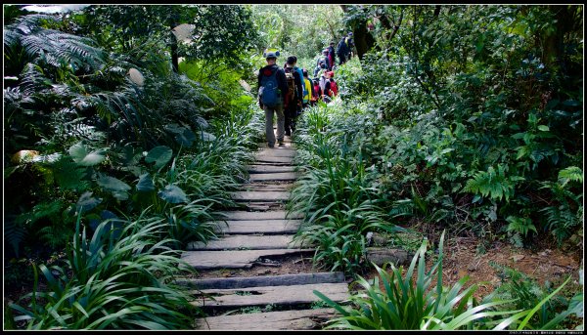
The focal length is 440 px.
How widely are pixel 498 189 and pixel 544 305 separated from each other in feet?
4.89

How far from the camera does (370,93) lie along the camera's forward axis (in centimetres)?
822

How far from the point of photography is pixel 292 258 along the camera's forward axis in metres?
4.47

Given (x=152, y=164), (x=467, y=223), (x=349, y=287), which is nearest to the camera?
(x=349, y=287)

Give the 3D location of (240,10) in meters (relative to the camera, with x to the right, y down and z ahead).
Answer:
(-1.01, -2.98, 8.27)

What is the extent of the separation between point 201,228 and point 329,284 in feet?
5.34

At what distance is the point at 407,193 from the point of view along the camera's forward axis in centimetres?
511

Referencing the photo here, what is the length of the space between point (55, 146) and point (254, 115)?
5597mm

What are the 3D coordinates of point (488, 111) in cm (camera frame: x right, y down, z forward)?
(216, -62, 484)

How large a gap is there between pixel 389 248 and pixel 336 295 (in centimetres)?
94

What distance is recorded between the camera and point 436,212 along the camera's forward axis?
4.63 metres

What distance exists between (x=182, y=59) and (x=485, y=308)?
8559 millimetres

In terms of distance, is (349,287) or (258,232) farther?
(258,232)

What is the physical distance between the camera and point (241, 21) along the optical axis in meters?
8.20

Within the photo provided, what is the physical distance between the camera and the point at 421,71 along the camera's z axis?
5.89 metres

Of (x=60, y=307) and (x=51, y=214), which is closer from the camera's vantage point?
(x=60, y=307)

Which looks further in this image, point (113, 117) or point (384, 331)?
point (113, 117)

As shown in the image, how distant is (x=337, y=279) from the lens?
3.97 meters

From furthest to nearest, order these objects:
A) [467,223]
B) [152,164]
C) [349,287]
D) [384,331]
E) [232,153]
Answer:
[232,153]
[152,164]
[467,223]
[349,287]
[384,331]

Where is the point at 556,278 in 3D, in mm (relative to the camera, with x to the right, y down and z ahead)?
(2189, 929, 3639)

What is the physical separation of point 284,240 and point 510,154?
8.20ft

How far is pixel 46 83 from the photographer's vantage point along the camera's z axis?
466cm

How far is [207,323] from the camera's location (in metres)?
3.14
